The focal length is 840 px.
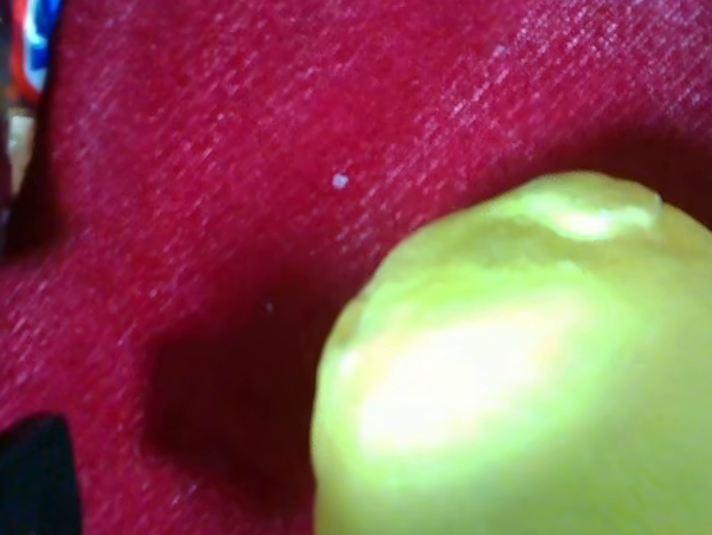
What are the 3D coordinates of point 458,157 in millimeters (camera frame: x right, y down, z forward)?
(16, -17, 128)

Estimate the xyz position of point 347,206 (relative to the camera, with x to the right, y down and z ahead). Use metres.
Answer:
(-0.001, -0.010, 0.133)

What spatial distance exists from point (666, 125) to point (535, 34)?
0.078 ft

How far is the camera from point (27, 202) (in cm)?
13.9

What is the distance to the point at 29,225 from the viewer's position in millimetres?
140

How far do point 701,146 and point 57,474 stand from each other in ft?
0.323

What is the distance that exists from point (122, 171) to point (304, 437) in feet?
0.173

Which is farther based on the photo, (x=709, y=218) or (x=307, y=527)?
(x=307, y=527)

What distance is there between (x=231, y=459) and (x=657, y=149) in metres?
0.086

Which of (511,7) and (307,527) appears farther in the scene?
(307,527)

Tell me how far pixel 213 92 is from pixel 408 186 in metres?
0.034

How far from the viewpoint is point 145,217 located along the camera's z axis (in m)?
0.138

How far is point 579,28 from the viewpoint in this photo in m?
0.121

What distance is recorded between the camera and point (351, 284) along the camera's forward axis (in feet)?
0.445

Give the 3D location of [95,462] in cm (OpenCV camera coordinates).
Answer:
(-4.5, 3.4, 15.0)

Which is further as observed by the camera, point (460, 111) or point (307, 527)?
point (307, 527)

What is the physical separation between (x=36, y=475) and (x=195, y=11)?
0.229ft

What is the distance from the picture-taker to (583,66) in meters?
0.123

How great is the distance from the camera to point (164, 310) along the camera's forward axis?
0.141 m

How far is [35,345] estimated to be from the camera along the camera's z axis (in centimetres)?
14.6

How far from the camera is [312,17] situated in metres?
0.126
